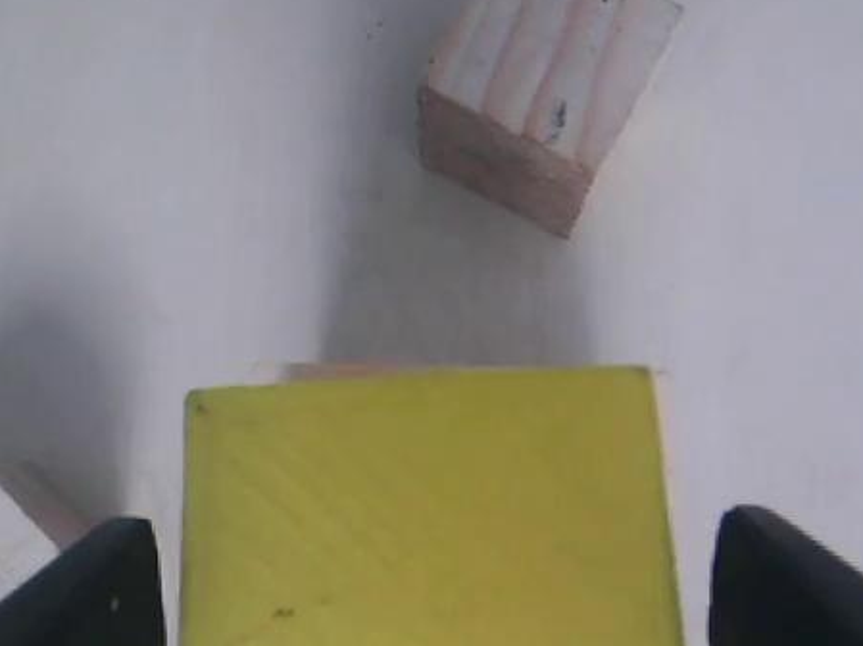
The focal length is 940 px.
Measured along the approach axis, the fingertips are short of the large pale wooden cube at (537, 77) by 138 millimetres.
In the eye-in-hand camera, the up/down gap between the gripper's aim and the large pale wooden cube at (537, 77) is 47 millimetres up.
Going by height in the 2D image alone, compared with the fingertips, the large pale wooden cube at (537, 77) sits higher.
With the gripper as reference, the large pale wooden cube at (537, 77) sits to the right.
